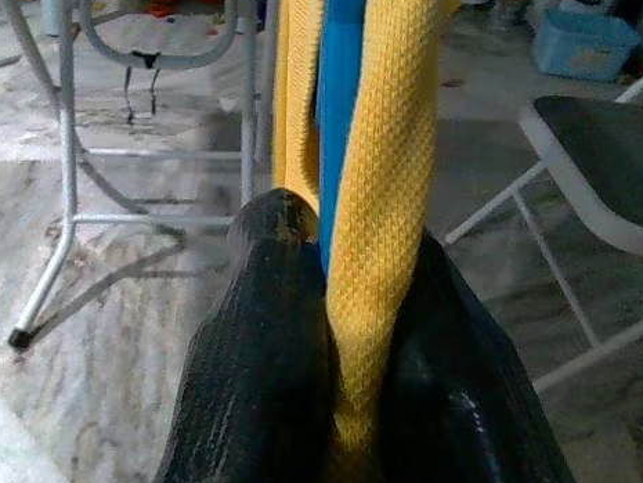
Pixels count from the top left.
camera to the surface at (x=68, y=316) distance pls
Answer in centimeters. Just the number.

98.3

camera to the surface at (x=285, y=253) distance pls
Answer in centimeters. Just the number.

6.8

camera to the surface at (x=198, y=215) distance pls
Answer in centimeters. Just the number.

118.4

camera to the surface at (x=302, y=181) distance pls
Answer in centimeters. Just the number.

9.0

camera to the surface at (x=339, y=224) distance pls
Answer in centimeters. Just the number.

6.2

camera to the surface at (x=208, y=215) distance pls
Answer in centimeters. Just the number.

118.7

